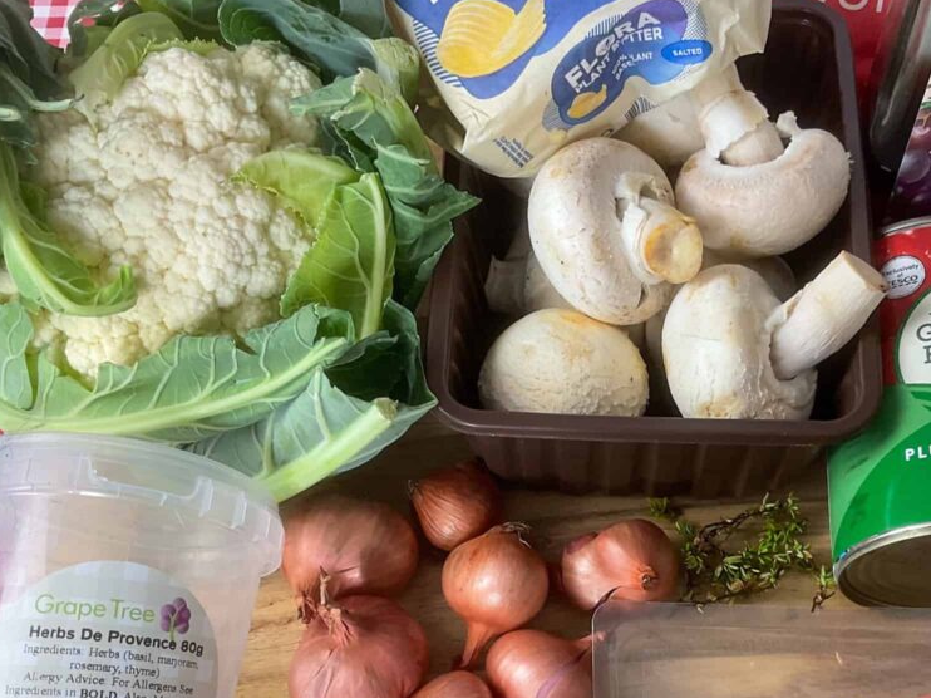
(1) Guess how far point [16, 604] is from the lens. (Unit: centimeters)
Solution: 40.0
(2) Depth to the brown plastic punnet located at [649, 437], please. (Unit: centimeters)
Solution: 42.5
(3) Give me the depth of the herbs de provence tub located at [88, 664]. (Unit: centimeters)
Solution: 39.5
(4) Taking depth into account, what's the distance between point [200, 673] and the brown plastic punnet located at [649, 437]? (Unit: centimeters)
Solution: 14.5
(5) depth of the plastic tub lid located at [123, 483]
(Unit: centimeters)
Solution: 41.0
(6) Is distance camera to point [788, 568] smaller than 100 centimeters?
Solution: Yes
